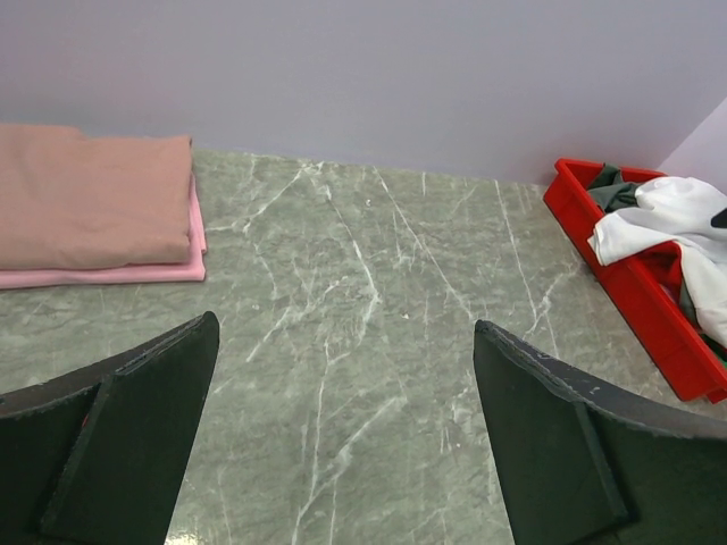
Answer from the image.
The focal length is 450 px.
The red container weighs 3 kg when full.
Guess how far the red bin at 636,295 is from the lens. Reply in plain English.
Answer:
Estimated at 63.6 cm.
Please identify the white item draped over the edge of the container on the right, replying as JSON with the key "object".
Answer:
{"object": "white cloth"}
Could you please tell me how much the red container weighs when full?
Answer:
3 kg
Guess how far the spot at pixel 708,283 is from the lens. Reply in plain English.
Answer:
The camera is 56.4 cm from the spot at pixel 708,283.
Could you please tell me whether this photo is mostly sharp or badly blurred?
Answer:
The photo is mostly sharp, with the surface pattern clearly visible.
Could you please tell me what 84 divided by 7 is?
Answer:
It is 12
Find the distance between the spot at pixel 227,159 and the camera. Reply in plain English.
Answer:
About 62.3 cm from the camera.
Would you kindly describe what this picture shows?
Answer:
Two dark gripper fingers reach over a grey-green marbled surface, with folded pink and brownish cloth on the left and a red container of fabric on the right.
